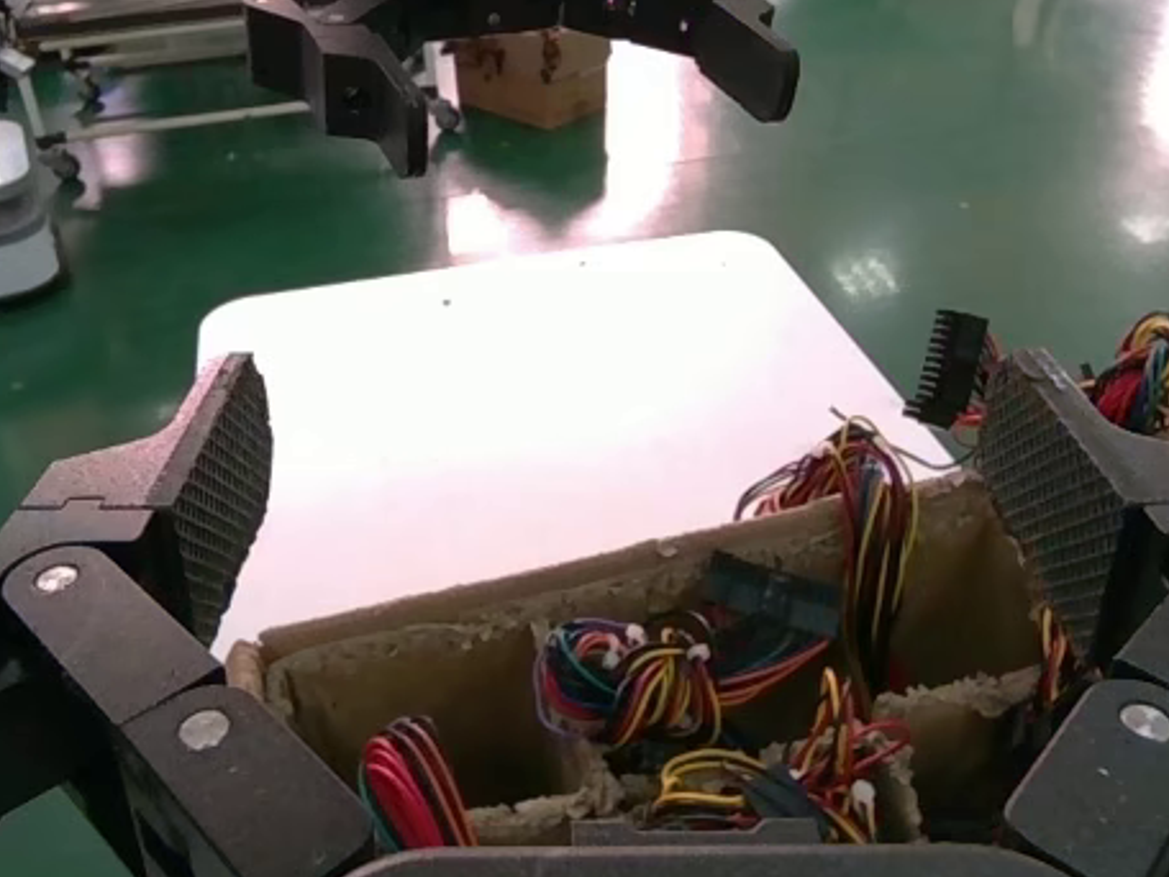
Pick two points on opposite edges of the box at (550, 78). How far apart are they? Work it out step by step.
Physical size ~ 46.5 cm
Endpoints: (457, 78), (606, 78)
Apparent size = 606 - 457 = 149 px
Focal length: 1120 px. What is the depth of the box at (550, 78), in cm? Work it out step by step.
Depth = focal length * physical size / apparent size = 1120 * 46.5 / 149 = 349.5 cm
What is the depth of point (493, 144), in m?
3.201
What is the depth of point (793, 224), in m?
2.775
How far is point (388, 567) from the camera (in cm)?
79.3
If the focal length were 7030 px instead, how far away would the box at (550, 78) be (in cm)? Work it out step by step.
Depth = focal length * physical size / apparent size = 7030 * 46.5 / 149 = 2193.9 cm
